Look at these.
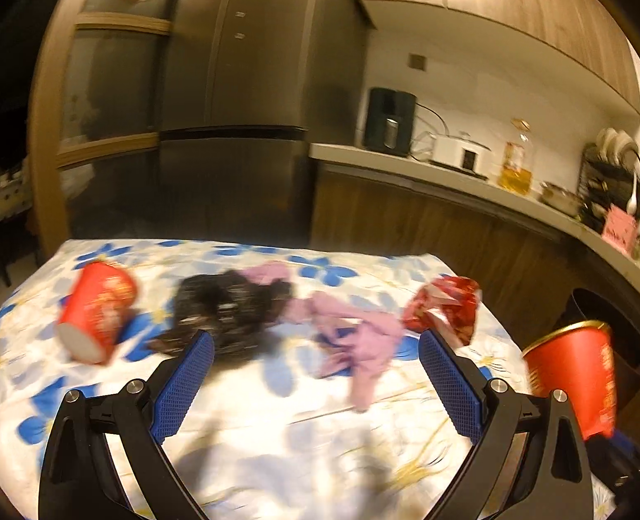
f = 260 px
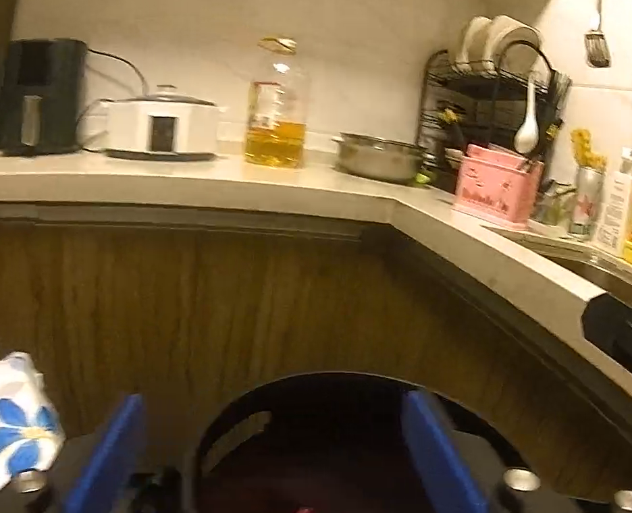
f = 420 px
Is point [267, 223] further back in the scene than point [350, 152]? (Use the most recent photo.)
No.
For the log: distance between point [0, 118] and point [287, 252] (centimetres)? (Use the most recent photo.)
78.8 cm.
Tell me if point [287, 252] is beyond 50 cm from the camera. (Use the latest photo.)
Yes.
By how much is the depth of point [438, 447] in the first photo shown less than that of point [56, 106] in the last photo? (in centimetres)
68.6 cm.
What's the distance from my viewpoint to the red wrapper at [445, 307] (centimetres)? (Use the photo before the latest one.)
24.3 cm.
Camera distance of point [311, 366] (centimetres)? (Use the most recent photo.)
84.9 cm.
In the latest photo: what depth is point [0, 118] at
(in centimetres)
76.5 cm.
